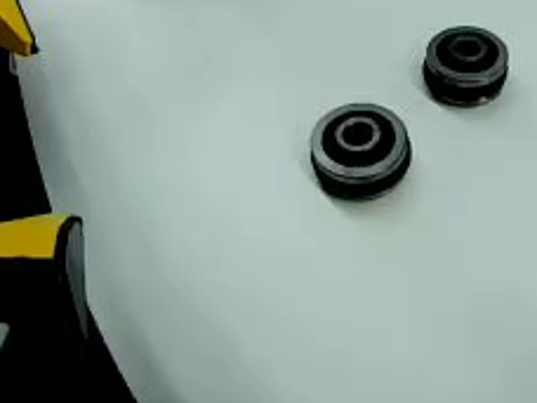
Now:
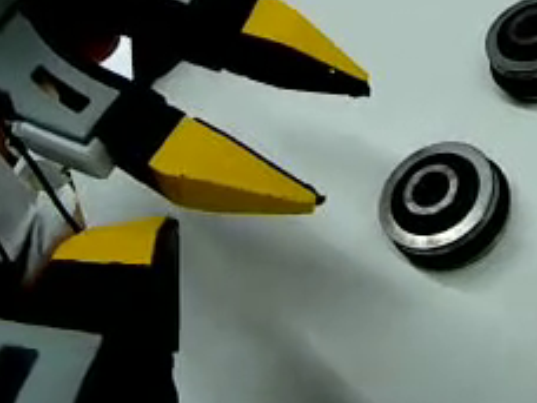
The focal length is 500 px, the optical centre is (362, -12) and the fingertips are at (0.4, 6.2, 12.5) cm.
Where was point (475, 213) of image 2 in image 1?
[384, 164]
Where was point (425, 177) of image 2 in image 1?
[356, 124]
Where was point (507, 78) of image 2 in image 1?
[434, 77]
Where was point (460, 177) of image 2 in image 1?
[382, 134]
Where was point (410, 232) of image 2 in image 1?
[331, 158]
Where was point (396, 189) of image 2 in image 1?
[331, 123]
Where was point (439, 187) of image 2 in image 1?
[364, 135]
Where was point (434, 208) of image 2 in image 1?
[355, 148]
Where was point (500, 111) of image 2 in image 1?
[419, 99]
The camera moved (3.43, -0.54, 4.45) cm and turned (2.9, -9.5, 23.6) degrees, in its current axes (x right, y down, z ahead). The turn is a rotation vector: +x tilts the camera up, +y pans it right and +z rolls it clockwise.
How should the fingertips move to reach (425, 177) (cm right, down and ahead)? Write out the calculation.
Match in image 1: (356, 124)
Lens distortion: noticeable, but triangulation still works here
Corrected for the turn = (356, 124) rotated by (-2.9, 9.5, -23.6) degrees = (500, 128)
Disparity in x = 500 - 425 = 75 px
Pixels from centre = 500 - 362 = 138 px
Depth = (focal length * move right - pixels from centre * move ahead) / disparity = (500 * 3.43 - 138 * 4.45) / 75 = (1715 - 614.1) / 75 = 1100.9 / 75 = 14.7 cm
Right of the camera ~ 2.0 cm
Down from the camera ~ 6.0 cm
From the fingertips = (right, down, depth) - fingertips = (2.0, 6.0, 14.7) - (0.4, 6.2, 12.5) = (1.6, -0.2, 2.2) cm
Would the fingertips close on that exact spot? no
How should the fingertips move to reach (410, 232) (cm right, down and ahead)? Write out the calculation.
Match in image 1: (331, 158)
Lens distortion: noticeable, but triangulation still works here
Corrected for the turn = (331, 158) rotated by (-2.9, 9.5, -23.6) degrees = (491, 170)
Disparity in x = 491 - 410 = 81 px
Pixels from centre = 491 - 362 = 129 px
Depth = (focal length * move right - pixels from centre * move ahead) / disparity = (500 * 3.43 - 129 * 4.45) / 81 = (1715 - 574.05) / 81 = 1140.95 / 81 = 14.1 cm
Right of the camera ~ 1.5 cm
Down from the camera ~ 7.5 cm
From the fingertips = (right, down, depth) - fingertips = (1.5, 7.5, 14.1) - (0.4, 6.2, 12.5) = (1.1, 1.3, 1.6) cm
Would the fingertips close on that exact spot? no
